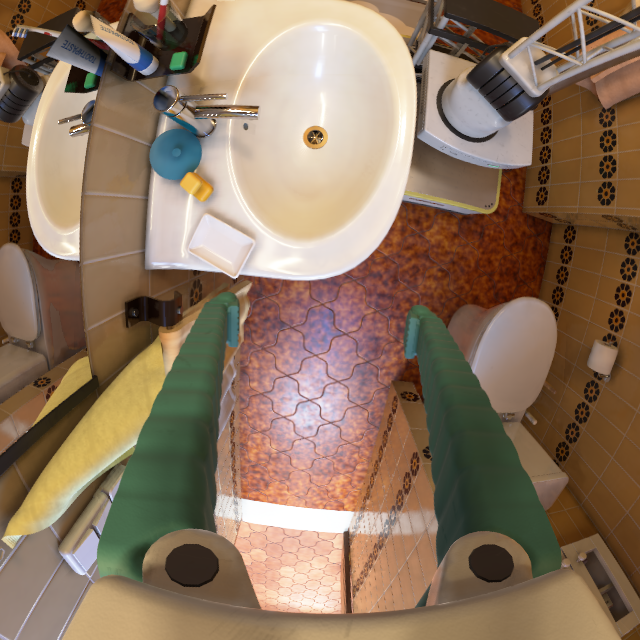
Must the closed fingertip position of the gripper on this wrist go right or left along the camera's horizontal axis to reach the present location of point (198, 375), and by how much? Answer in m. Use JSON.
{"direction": "left", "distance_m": 0.053}

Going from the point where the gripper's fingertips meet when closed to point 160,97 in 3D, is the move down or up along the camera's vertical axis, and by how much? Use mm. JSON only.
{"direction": "up", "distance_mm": 323}

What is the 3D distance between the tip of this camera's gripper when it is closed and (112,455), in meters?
0.335

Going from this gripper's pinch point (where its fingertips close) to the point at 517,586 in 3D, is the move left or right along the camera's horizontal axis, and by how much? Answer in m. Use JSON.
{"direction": "right", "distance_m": 0.027}

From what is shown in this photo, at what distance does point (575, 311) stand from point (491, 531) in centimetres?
148.5

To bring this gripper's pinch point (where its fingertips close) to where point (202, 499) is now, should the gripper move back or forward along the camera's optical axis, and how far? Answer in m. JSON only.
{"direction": "back", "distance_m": 0.240}

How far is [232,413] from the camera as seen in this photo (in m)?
1.410

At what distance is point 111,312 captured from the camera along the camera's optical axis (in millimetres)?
441

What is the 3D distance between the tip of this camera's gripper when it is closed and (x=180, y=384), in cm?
19.9

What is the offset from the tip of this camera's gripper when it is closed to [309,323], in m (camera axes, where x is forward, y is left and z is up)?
(1.115, 0.050, -0.014)

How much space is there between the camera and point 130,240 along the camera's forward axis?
1.528 ft

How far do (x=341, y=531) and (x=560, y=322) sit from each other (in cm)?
191.0

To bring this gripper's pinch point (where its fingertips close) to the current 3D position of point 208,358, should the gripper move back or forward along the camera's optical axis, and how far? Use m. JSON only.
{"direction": "back", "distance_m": 0.160}

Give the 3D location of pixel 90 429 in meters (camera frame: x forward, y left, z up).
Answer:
(0.329, 0.313, -0.149)

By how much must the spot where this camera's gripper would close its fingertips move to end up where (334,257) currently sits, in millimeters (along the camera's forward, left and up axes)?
(255, -23, 115)

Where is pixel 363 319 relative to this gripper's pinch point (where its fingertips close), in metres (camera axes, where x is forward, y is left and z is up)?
(1.104, -0.194, 0.005)

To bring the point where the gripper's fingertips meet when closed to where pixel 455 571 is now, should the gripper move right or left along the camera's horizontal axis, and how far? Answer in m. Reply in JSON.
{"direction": "right", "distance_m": 0.021}

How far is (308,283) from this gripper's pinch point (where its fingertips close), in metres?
1.075

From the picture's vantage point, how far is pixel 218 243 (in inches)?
21.63

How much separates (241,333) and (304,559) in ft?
6.911
